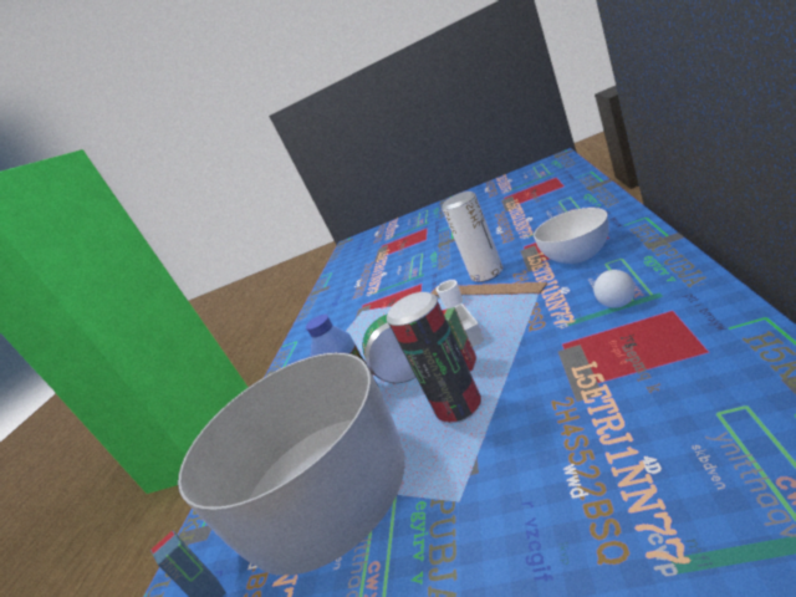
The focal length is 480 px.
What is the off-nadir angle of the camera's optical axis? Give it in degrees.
67

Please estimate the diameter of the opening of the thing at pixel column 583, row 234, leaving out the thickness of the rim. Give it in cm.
10

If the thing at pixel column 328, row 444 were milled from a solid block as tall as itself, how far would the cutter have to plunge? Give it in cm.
9

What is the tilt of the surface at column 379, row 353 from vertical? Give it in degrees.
0

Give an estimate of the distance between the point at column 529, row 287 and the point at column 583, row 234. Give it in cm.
10

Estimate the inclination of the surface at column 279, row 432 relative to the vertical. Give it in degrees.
7

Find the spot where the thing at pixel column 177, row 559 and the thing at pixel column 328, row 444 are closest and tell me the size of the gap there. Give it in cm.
2

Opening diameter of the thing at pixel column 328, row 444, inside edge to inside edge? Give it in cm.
19

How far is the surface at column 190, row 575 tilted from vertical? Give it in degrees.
0

